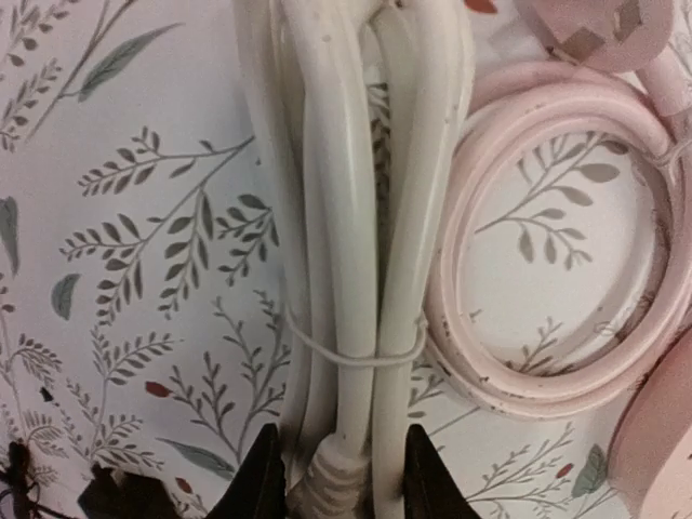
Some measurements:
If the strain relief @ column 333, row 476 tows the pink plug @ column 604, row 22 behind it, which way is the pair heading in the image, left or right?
left
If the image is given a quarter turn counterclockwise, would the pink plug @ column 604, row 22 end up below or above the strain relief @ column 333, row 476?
above
